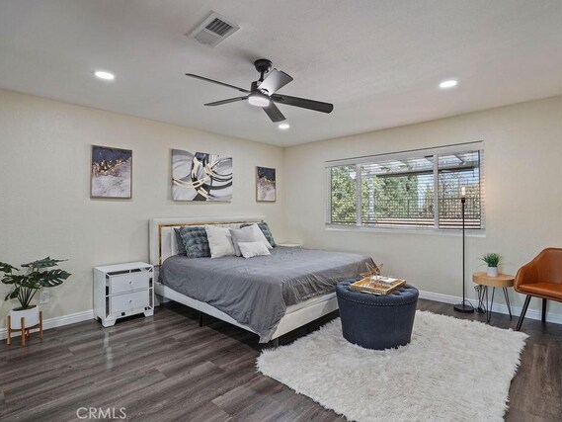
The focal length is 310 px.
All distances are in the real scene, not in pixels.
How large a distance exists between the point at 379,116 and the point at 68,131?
13.0 ft

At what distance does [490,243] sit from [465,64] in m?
2.39

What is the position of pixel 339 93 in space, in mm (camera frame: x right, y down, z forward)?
(642, -1297, 3394)

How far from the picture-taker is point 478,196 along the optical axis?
4.11 meters

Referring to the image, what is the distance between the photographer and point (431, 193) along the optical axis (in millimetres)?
4547

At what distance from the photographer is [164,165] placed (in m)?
4.53

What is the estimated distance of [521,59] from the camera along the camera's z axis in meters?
2.65

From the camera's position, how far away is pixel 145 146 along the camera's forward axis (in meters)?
4.32

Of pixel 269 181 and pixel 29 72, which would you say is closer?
pixel 29 72

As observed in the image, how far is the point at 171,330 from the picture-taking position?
11.2 feet

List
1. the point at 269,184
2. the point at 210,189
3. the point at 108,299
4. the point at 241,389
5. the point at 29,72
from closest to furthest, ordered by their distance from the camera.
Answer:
the point at 241,389
the point at 29,72
the point at 108,299
the point at 210,189
the point at 269,184

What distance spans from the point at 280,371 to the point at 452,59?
9.82 ft

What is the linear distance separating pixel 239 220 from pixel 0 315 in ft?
10.6

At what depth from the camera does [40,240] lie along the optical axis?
346 centimetres

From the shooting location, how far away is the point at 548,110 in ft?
11.7

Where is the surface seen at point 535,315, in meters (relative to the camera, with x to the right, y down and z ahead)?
(3.03, 1.24, 3.66)

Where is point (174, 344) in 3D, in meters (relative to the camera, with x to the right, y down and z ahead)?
(-1.06, 1.33, 3.05)

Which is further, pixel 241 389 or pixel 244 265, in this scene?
pixel 244 265

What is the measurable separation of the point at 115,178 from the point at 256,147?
8.55 ft

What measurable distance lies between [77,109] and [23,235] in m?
1.59

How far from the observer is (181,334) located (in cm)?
330

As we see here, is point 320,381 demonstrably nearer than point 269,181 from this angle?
Yes

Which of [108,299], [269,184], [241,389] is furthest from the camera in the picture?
[269,184]
